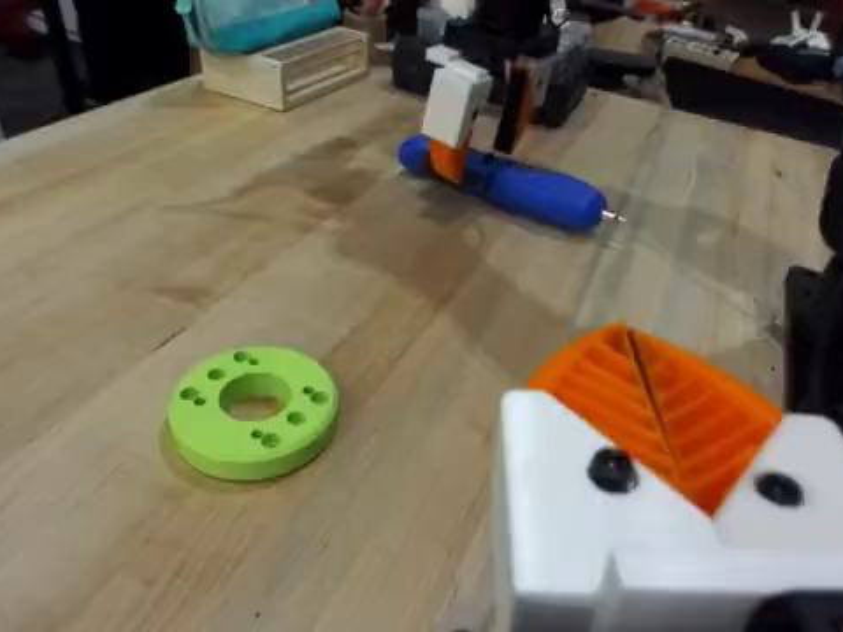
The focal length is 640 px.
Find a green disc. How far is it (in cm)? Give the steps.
Position in the image: (239, 450)
Edge pixels: (167, 414), (336, 414)
Span in pixels = 336 - 167 = 169 px
Actual span: about 8.7 cm
Depth = focal length * actual span / span in pixels = 640 * 8.7 / 169 = 32.9 cm
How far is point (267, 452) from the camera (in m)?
0.325
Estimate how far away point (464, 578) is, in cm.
30.6
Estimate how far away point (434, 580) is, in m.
0.303
